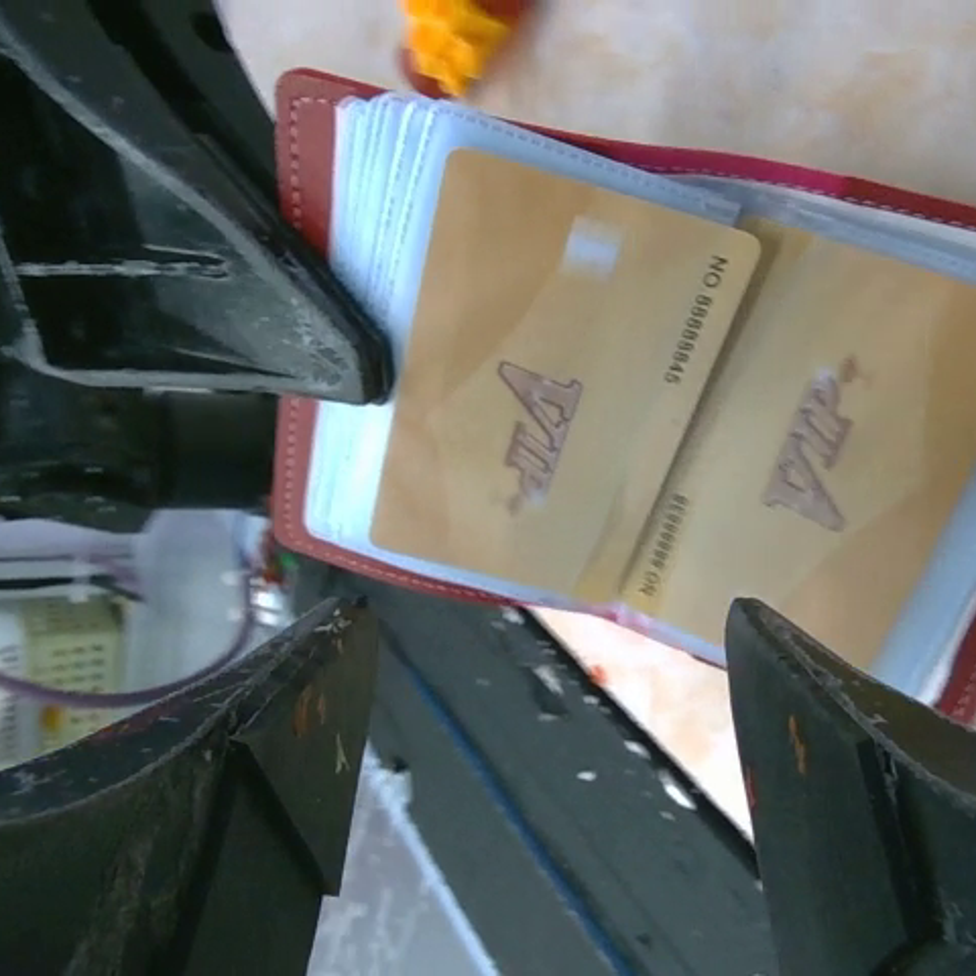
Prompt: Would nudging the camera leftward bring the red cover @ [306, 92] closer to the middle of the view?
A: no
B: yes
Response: B: yes

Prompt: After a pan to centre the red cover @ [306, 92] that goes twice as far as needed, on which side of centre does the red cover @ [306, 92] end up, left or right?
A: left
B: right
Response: B: right

